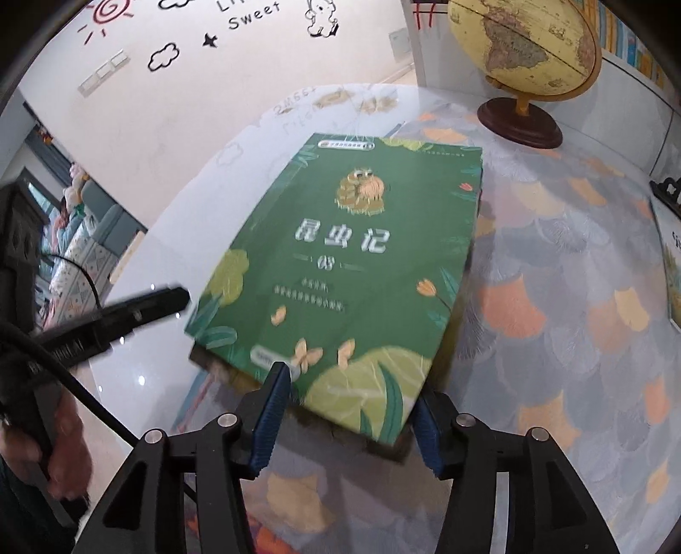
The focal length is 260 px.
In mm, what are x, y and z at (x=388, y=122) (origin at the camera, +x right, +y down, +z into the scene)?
(65, -259, 311)

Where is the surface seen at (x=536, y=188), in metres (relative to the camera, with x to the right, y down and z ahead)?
(0.196, -0.116, 0.197)

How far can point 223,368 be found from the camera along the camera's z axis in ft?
0.51

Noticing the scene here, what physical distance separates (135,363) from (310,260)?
0.27m

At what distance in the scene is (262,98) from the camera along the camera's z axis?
111.2 cm

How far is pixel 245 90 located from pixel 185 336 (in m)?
1.45

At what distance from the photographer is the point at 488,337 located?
158 mm

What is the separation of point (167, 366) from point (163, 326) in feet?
0.17

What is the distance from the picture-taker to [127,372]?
0.24 metres

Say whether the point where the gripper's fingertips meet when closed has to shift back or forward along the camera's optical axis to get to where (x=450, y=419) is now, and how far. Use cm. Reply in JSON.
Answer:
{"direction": "back", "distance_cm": 5.2}

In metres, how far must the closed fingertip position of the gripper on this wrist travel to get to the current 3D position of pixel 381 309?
0.04

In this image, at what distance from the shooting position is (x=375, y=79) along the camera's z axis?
175.5 centimetres

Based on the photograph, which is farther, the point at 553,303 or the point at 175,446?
the point at 553,303

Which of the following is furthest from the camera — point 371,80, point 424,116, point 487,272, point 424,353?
point 371,80

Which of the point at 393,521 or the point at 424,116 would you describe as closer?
the point at 393,521

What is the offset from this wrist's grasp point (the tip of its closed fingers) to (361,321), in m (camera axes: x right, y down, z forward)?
(0.008, -0.026, 0.004)

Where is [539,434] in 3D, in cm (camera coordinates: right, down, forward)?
(6.4, 4.3, 6.0)

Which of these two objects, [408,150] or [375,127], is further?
[375,127]

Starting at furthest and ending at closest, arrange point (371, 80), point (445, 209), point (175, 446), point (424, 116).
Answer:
point (371, 80) > point (424, 116) > point (445, 209) > point (175, 446)

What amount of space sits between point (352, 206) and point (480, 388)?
148mm

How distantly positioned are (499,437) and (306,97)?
642 millimetres

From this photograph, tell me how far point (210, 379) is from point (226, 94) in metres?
1.44

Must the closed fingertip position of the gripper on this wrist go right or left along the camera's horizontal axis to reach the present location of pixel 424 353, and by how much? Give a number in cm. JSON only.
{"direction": "right", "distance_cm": 3.6}

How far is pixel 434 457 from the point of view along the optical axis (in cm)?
6.9

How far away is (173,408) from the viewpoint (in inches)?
7.86

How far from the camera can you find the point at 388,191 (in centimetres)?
16.8

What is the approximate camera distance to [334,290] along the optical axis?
0.477 ft
